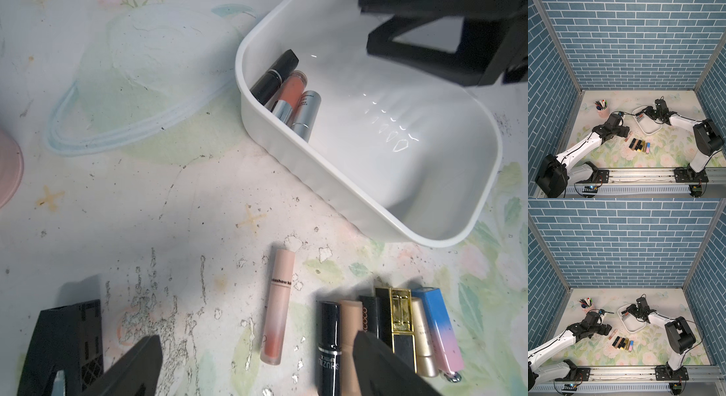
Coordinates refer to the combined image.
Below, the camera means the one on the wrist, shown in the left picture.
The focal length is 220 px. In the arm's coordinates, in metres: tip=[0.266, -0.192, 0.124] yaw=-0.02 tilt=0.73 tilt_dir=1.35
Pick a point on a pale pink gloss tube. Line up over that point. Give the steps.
Pale pink gloss tube: at (277, 308)
Going straight down, the gripper lands at: (235, 300)
Gap right in the picture ≈ 0.037 m
Gap up in the picture ≈ -0.006 m
Picture right, in the arm's axes = (cos(yaw), sin(yaw)) = (cos(-0.02), sin(-0.02)) = (1.000, -0.020)
Picture up, in the arm's axes = (-sin(yaw), cos(yaw)) = (0.020, 1.000)
Move = gap right × picture right + gap up × picture up = 0.037 × (1.000, -0.020) + (-0.006) × (0.020, 1.000) = (0.037, -0.007) m
New position = tip + move = (0.266, -0.192) + (0.037, -0.007) = (0.303, -0.199) m
Length of the move = √(0.037² + (-0.007)²) = 0.038 m
Lined up before the move (within 0.02 m)? 0.038 ≥ 0.02, so no
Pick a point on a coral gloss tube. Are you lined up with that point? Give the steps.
Coral gloss tube: at (291, 93)
Going straight down, the gripper lands at: (235, 300)
Gap right in the picture ≈ 0.053 m
Gap up in the picture ≈ 0.195 m
Picture right, in the arm's axes = (cos(yaw), sin(yaw)) = (cos(-0.02), sin(-0.02)) = (1.000, -0.020)
Picture up, in the arm's axes = (-sin(yaw), cos(yaw)) = (0.020, 1.000)
Move = gap right × picture right + gap up × picture up = 0.053 × (1.000, -0.020) + 0.195 × (0.020, 1.000) = (0.057, 0.194) m
New position = tip + move = (0.266, -0.192) + (0.057, 0.194) = (0.323, 0.002) m
Length of the move = √(0.057² + 0.194²) = 0.202 m
Lined up (within 0.02 m)? 0.202 ≥ 0.02, so no
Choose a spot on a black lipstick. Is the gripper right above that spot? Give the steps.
Black lipstick: at (274, 77)
Going straight down, the gripper lands at: (235, 300)
Gap right in the picture ≈ 0.035 m
Gap up in the picture ≈ 0.213 m
Picture right, in the arm's axes = (cos(yaw), sin(yaw)) = (cos(-0.02), sin(-0.02)) = (1.000, -0.020)
Picture up, in the arm's axes = (-sin(yaw), cos(yaw)) = (0.020, 1.000)
Move = gap right × picture right + gap up × picture up = 0.035 × (1.000, -0.020) + 0.213 × (0.020, 1.000) = (0.039, 0.212) m
New position = tip + move = (0.266, -0.192) + (0.039, 0.212) = (0.305, 0.020) m
Length of the move = √(0.039² + 0.212²) = 0.216 m
Lined up (within 0.02 m)? 0.216 ≥ 0.02, so no
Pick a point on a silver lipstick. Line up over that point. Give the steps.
Silver lipstick: at (306, 110)
Going straight down, the gripper lands at: (235, 300)
Gap right in the picture ≈ 0.069 m
Gap up in the picture ≈ 0.178 m
Picture right, in the arm's axes = (cos(yaw), sin(yaw)) = (cos(-0.02), sin(-0.02)) = (1.000, -0.020)
Picture up, in the arm's axes = (-sin(yaw), cos(yaw)) = (0.020, 1.000)
Move = gap right × picture right + gap up × picture up = 0.069 × (1.000, -0.020) + 0.178 × (0.020, 1.000) = (0.073, 0.177) m
New position = tip + move = (0.266, -0.192) + (0.073, 0.177) = (0.339, -0.015) m
Length of the move = √(0.073² + 0.177²) = 0.191 m
Lined up before the move (within 0.02 m)? 0.191 ≥ 0.02, so no
